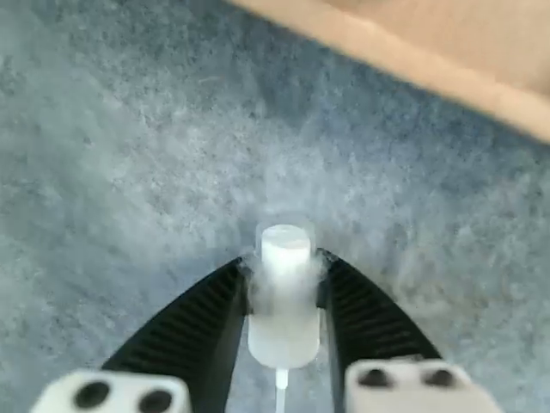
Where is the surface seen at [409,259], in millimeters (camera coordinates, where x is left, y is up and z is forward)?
(-42, -16, 121)

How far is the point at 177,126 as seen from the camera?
0.11 meters

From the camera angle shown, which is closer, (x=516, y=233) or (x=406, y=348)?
(x=406, y=348)

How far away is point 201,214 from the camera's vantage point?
12.2cm

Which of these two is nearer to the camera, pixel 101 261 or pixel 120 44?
pixel 120 44

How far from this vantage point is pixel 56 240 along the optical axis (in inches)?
5.13

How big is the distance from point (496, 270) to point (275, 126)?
3.17 inches

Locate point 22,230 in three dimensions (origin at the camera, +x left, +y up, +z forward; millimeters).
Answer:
(84, -8, 130)

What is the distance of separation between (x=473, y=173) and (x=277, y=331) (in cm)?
7.5

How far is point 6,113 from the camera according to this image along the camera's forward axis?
115 millimetres

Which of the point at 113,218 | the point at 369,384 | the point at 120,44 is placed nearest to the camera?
the point at 369,384

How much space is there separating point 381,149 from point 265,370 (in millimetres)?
91

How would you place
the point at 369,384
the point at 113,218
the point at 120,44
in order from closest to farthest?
the point at 369,384
the point at 120,44
the point at 113,218

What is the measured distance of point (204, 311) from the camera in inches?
4.03

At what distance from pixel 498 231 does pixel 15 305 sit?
0.17m

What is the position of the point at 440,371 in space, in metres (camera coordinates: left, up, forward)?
(-0.033, -0.033, 0.078)

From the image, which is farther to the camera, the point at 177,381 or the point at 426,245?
the point at 426,245

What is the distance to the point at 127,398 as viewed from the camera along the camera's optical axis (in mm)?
72

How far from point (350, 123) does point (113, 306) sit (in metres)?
0.10

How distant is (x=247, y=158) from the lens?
113 mm

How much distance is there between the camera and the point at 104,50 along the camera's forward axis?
0.346 ft

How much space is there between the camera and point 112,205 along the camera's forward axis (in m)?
0.12

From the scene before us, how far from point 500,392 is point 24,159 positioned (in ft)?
0.58
